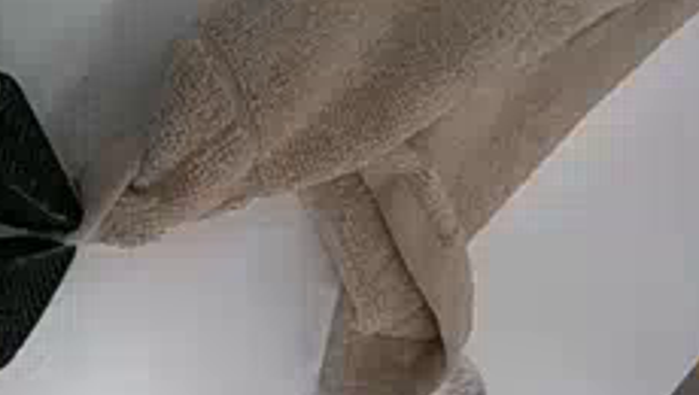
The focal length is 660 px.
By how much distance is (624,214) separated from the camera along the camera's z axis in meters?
0.367

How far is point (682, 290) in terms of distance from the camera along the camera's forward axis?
1.397ft

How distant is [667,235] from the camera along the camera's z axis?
398mm

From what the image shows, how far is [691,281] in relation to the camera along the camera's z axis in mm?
429

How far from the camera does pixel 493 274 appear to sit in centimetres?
31.8

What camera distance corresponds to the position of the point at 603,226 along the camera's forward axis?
1.176 feet

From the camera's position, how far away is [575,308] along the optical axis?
365 millimetres
